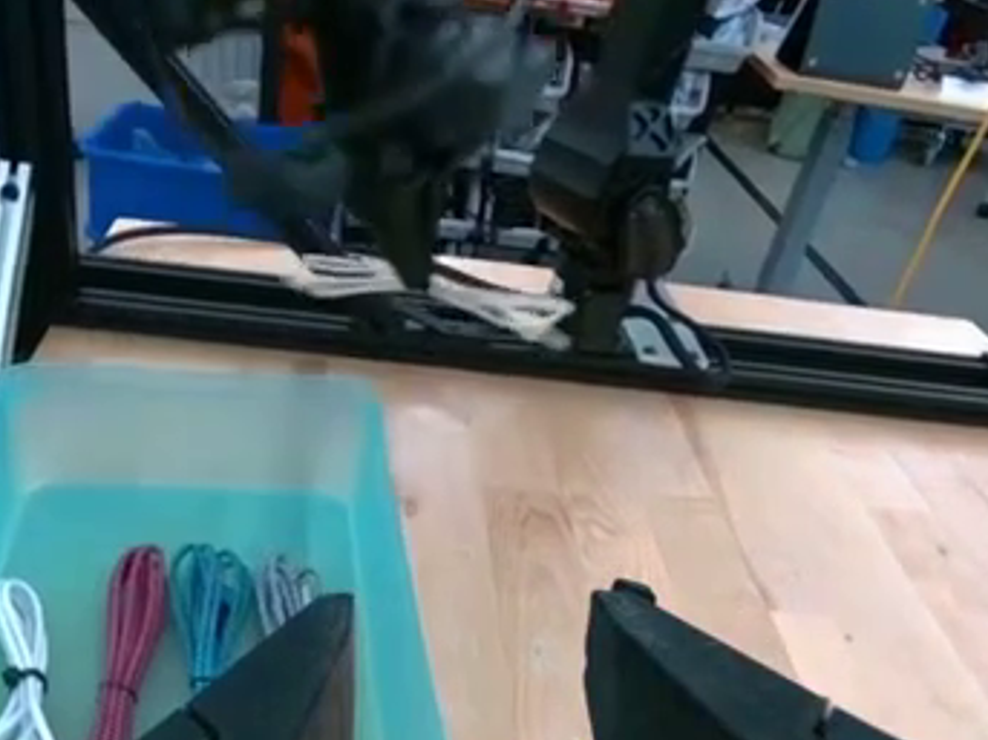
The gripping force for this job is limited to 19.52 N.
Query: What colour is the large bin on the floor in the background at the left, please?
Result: The large bin in the background is blue.
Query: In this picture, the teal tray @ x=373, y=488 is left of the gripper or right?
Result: left
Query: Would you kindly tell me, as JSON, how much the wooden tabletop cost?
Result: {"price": null, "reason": "The cost of the wooden tabletop can't be told from the photo."}
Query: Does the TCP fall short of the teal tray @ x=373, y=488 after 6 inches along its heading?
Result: yes
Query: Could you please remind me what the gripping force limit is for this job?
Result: The gripping force limit for this job is 19.52 N.
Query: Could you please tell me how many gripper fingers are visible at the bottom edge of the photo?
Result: Two gripper fingers are visible at the bottom edge.
